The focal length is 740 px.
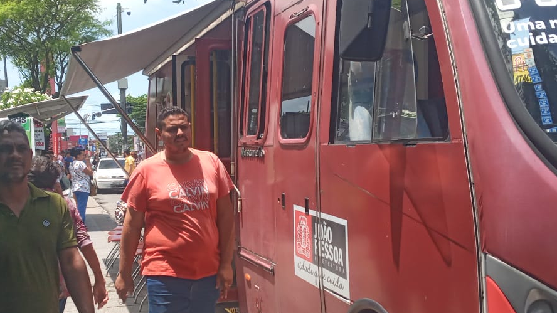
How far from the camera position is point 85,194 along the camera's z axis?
13784mm

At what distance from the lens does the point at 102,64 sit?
8.09 meters

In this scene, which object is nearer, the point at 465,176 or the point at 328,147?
the point at 465,176

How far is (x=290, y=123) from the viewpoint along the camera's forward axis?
480 centimetres

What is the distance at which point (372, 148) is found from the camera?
141 inches

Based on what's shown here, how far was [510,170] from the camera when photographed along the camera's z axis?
2587 mm

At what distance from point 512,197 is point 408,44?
1070 millimetres

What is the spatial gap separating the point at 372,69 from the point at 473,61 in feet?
2.98

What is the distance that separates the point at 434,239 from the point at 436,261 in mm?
85

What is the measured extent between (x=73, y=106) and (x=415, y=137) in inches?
294

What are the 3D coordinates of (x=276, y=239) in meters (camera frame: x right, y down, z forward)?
(-0.01, 0.57, 5.05)

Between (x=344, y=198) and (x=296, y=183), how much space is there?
80cm

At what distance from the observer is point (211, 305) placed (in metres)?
4.54

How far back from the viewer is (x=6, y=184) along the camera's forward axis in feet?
10.4

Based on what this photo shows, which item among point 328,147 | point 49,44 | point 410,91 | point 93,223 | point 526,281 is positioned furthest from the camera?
point 49,44

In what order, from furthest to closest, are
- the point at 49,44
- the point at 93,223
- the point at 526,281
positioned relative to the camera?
the point at 49,44 → the point at 93,223 → the point at 526,281

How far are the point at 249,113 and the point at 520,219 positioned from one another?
340 cm

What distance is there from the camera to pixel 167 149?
443 centimetres

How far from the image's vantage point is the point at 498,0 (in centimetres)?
293

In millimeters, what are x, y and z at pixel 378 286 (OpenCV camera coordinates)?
(466, 606, 3486)

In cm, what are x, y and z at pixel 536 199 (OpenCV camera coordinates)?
(85, 14, 251)

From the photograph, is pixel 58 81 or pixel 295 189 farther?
pixel 58 81

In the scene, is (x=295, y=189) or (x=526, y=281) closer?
(x=526, y=281)
